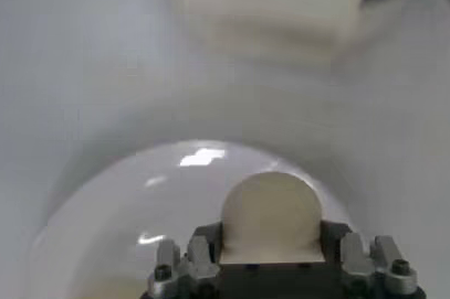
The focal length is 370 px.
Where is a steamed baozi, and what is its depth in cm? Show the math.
Position in the image: (272, 216)
Endpoints: (221, 217), (322, 217)
Size in pixels = 322 - 221 = 101 px
Actual size ~ 6.4 cm
Distance from the camera = focal length * actual size / size in pixels = 370 * 6.4 / 101 = 23.4 cm
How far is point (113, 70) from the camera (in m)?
0.367
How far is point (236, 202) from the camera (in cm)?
23.4
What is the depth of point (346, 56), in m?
0.389
